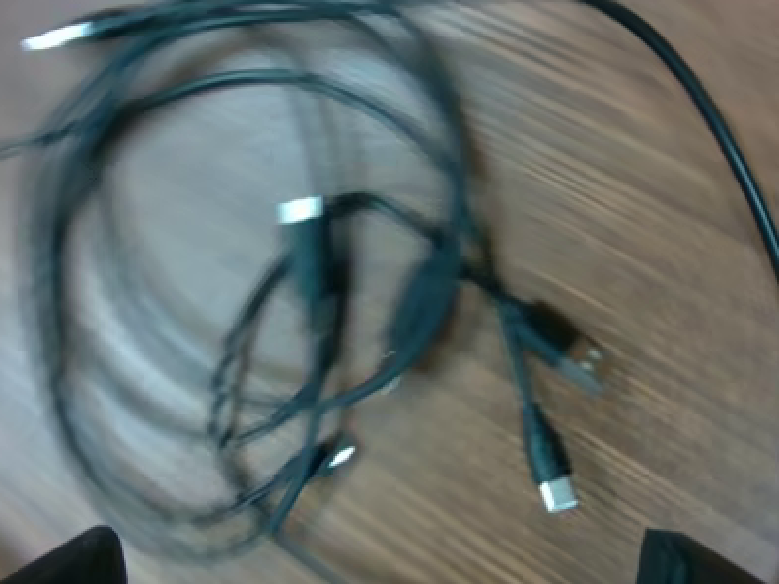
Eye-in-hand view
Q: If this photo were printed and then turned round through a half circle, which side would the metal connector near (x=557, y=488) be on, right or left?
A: left
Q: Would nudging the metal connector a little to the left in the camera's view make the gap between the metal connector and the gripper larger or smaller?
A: smaller
